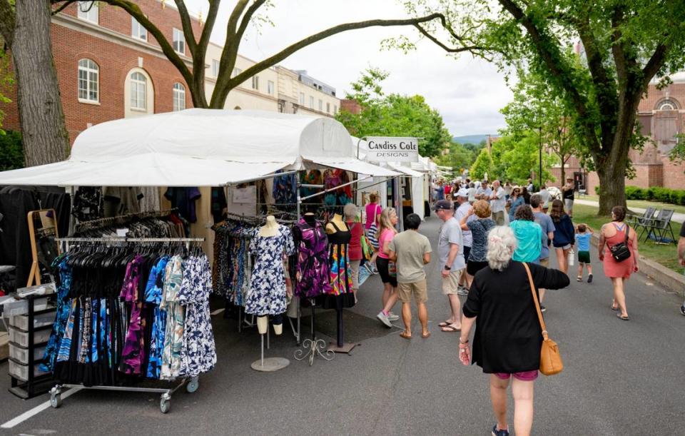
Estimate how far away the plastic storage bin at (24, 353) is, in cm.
552.3
